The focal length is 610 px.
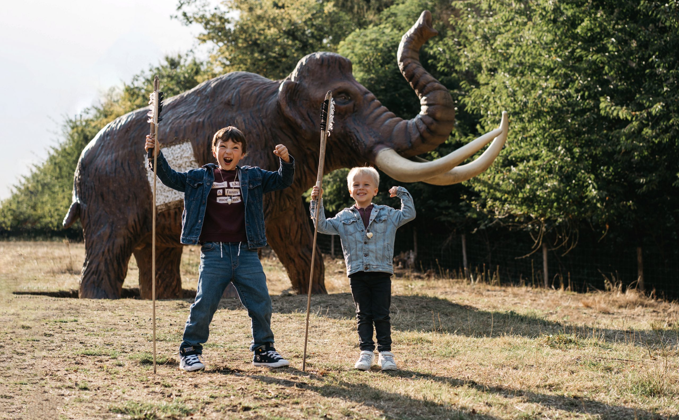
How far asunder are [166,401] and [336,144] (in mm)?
3978

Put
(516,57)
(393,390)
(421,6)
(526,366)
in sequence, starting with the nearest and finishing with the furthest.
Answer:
1. (393,390)
2. (526,366)
3. (516,57)
4. (421,6)

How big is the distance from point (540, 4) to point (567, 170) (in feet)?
8.40

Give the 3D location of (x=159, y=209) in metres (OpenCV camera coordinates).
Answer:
(-2.02, -0.01, 6.89)

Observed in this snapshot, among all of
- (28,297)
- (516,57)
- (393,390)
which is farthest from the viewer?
(516,57)

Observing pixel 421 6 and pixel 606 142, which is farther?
pixel 421 6

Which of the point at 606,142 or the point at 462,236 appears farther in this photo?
the point at 462,236

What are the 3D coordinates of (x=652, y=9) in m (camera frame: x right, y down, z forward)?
(4.31, -2.76, 8.43)

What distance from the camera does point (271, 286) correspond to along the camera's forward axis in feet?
35.7

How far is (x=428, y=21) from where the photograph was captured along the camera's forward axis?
6.38 m

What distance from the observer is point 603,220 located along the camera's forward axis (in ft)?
34.4

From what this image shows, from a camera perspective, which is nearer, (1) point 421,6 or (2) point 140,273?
(2) point 140,273

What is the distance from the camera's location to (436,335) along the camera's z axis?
5.16 metres

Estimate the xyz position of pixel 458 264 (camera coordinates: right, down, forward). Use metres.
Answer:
(2.97, 1.36, 15.27)

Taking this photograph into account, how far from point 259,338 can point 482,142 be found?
296 cm

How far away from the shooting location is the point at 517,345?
483 cm

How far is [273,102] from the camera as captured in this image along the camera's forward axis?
6758 millimetres

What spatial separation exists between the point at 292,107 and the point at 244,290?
3.18 meters

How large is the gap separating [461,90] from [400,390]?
1243 centimetres

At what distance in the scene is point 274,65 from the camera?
18234 mm

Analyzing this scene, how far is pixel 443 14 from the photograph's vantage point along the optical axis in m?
18.8

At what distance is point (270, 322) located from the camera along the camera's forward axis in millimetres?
4148

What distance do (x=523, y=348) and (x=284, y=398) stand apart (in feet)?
7.58
